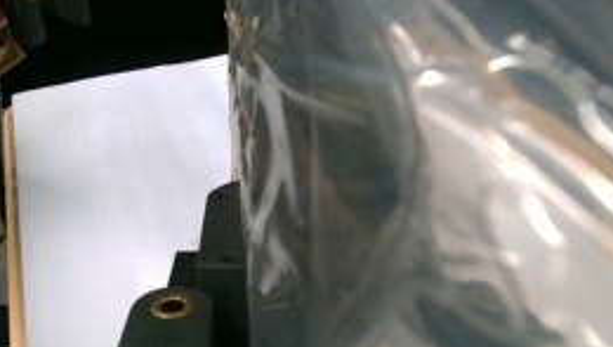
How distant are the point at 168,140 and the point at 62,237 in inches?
5.90

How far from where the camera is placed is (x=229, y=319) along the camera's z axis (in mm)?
82

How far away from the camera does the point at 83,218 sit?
0.44 meters

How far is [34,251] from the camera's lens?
1.350ft

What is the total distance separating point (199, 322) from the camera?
0.240 ft

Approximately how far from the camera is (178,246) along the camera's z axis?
0.43 metres

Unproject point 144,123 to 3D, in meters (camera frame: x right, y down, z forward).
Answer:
(-0.175, -0.053, 0.539)

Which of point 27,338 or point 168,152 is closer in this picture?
point 27,338

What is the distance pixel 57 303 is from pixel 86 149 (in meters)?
0.18

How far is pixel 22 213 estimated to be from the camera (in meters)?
0.44

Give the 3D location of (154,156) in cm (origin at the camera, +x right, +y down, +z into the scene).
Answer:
(-15.3, -1.6, 50.4)

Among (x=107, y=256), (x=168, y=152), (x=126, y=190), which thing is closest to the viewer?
(x=107, y=256)

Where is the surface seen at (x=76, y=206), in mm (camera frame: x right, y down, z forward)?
(-211, 30, 450)

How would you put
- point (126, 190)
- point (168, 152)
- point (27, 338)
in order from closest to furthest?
point (27, 338)
point (126, 190)
point (168, 152)

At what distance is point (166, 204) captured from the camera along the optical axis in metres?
0.46

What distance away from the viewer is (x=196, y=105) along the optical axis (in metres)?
0.57

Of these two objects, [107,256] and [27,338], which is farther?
[107,256]

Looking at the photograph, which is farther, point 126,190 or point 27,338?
point 126,190

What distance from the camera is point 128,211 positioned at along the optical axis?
0.45 m

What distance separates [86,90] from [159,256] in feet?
0.87

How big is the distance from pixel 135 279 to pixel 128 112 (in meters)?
0.23

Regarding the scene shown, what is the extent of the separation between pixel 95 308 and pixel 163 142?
19.7cm

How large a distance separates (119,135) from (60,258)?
16.1cm
